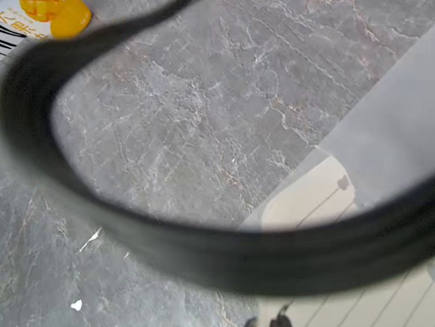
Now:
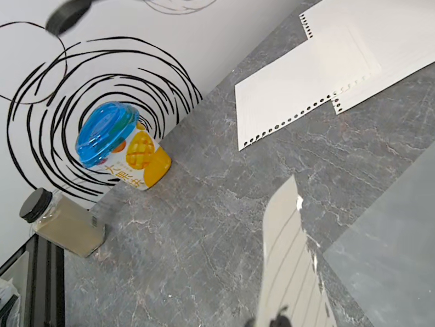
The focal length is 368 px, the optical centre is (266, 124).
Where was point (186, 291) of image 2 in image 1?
[90, 183]
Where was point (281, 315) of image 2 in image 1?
on the gripper
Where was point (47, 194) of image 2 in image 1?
out of view
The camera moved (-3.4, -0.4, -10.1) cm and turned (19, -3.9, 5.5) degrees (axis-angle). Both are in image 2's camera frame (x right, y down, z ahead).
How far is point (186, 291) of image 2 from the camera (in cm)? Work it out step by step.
Match in image 1: (90, 183)
Lens distortion: small, but non-square pixels can throw off triangulation
Depth ≈ 39.0 cm
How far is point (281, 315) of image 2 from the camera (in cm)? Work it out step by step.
Match in image 1: it moves with the camera, so can't triangulate
Depth ≈ 9.1 cm
